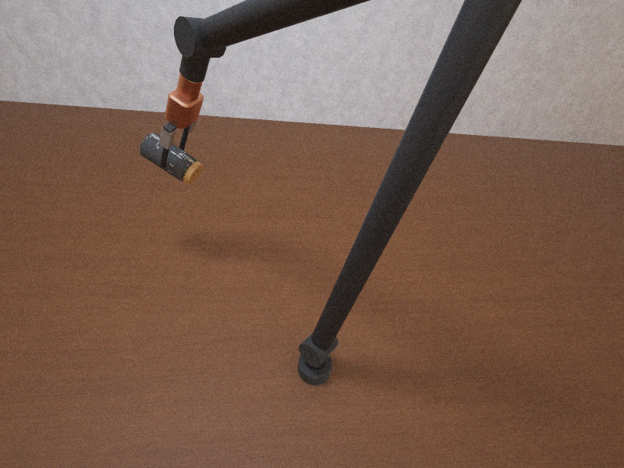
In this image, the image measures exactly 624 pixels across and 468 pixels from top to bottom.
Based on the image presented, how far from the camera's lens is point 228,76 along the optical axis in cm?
216.3

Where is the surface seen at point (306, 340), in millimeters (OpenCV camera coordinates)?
(-12, 223, 653)

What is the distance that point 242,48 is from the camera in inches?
81.94

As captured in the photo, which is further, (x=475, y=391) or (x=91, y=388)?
(x=475, y=391)

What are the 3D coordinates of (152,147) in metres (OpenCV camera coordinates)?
(-0.362, -0.195, 0.708)

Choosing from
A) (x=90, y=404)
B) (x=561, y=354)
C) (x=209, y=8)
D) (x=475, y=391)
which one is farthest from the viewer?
(x=209, y=8)

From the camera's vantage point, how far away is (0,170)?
1324mm

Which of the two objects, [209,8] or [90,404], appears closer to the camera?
[90,404]

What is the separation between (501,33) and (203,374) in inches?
29.69

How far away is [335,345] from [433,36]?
234.8cm

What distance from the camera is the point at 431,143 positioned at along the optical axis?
1.124 feet

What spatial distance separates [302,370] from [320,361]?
0.076 m

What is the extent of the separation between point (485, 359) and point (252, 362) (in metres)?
0.585

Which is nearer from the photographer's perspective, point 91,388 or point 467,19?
point 467,19

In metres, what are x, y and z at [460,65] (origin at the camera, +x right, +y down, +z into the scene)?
(0.140, -0.158, 0.294)

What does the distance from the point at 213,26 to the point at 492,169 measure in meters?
1.977

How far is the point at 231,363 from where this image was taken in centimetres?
71.2

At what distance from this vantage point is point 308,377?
676 mm

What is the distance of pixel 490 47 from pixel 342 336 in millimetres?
684

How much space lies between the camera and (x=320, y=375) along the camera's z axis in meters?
0.675

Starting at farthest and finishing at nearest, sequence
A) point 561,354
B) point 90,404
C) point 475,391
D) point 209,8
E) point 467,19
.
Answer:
point 209,8 → point 561,354 → point 475,391 → point 90,404 → point 467,19

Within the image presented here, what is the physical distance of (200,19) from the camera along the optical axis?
51.2 cm

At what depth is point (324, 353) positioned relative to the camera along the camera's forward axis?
2.096 ft
